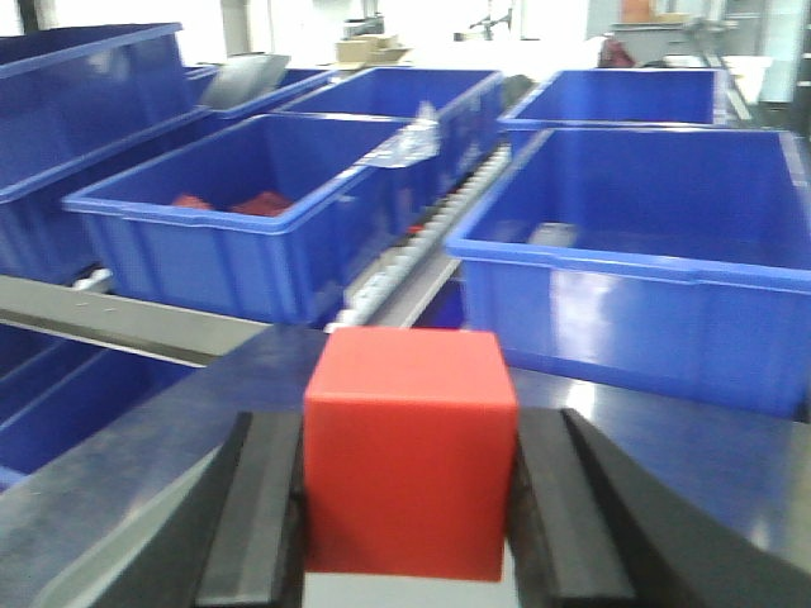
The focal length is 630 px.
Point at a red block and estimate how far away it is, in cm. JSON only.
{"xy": [408, 449], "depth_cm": 10.1}
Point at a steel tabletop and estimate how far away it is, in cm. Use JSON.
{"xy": [191, 419], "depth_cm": 60.2}
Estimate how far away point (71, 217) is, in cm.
100.1
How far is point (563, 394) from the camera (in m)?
0.61
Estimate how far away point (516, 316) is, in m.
0.66
